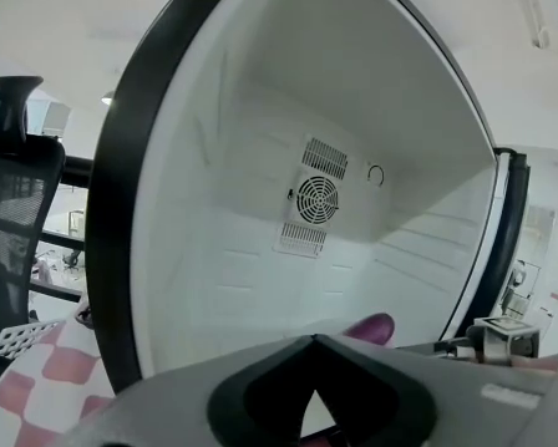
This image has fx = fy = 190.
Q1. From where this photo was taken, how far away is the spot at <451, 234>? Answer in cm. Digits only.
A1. 24.7

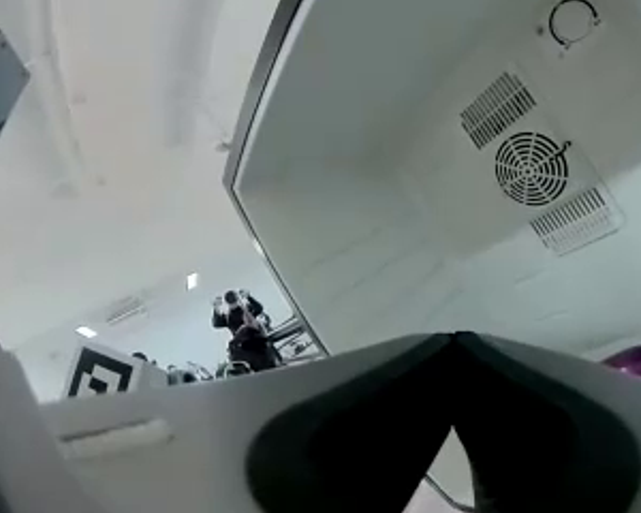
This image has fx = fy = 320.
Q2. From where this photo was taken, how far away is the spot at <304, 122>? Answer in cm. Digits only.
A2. 28.7

